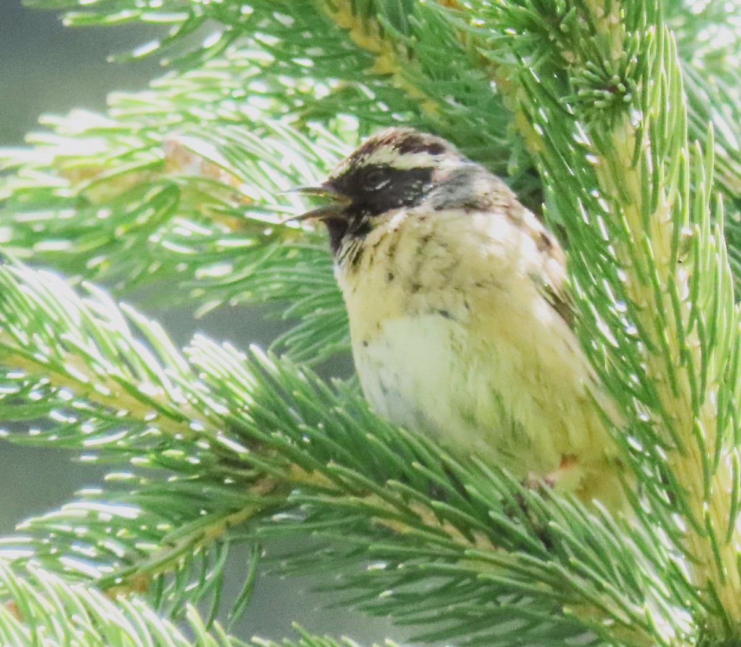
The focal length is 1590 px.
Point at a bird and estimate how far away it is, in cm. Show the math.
Position in the image: (464, 314)
Endpoints: (358, 148), (610, 507)
Size in the image = √((610 - 358)² + (507 - 148)²) = 439 px
Actual size ≈ 9.3 cm
Distance from the camera = focal length · actual size / size in the image = 1590 · 9.3 / 439 = 33.7 cm
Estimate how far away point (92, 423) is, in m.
0.282
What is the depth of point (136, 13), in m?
0.337
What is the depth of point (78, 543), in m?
0.285
